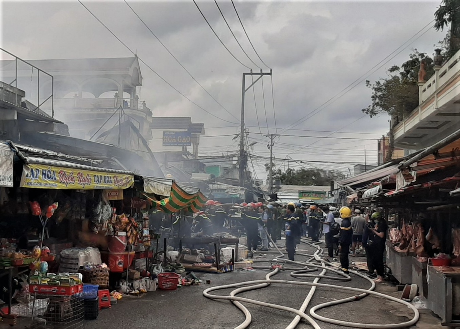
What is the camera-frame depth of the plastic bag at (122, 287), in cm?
932.8
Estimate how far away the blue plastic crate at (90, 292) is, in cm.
717.0
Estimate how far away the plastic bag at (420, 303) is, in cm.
868.0
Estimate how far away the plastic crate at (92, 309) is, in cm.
706.6
